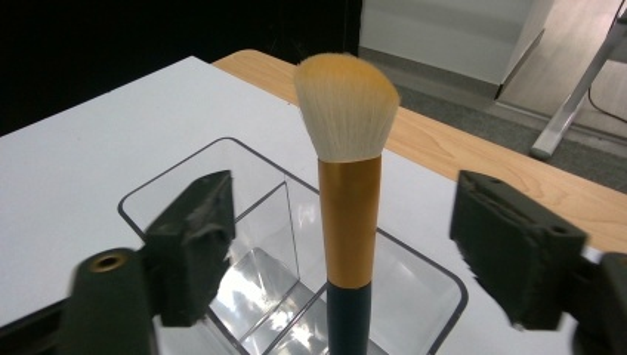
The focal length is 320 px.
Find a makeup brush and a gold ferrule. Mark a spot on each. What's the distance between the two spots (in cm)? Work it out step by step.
Makeup brush: pixel (346, 93), depth ~ 8.9 cm
Gold ferrule: pixel (349, 179), depth ~ 10.0 cm
Gap in the image plane ~ 2.4 cm
Depth gap = 10.0 - 8.9 = 1.1 cm
Total distance = sqrt(gap in the image plane**2 + depth gap**2) = sqrt(2.4**2 + 1.1**2) = 2.6 cm
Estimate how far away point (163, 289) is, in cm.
6.8
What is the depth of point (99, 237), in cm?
24.6
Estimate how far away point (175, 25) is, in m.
0.806
